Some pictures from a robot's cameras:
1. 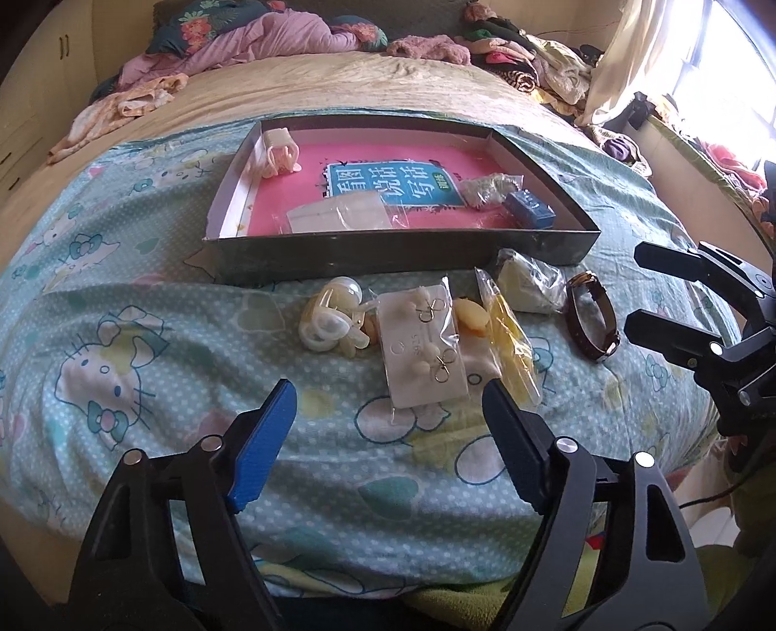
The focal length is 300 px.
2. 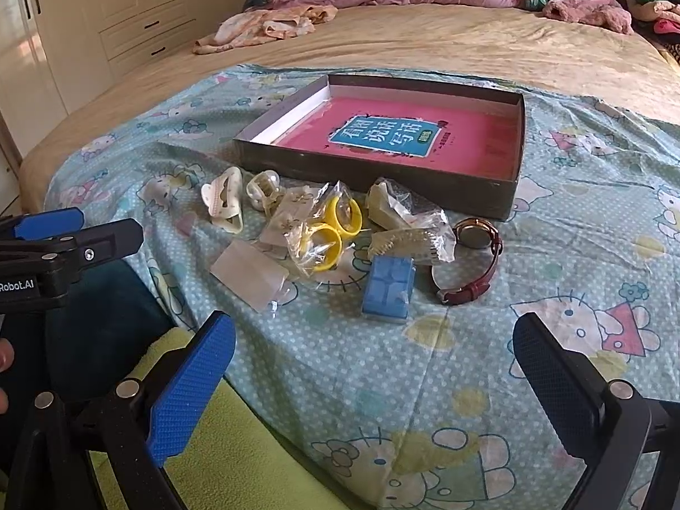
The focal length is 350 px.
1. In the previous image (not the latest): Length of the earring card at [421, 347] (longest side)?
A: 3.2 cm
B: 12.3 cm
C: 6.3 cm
C
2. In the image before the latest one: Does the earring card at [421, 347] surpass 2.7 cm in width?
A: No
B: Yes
B
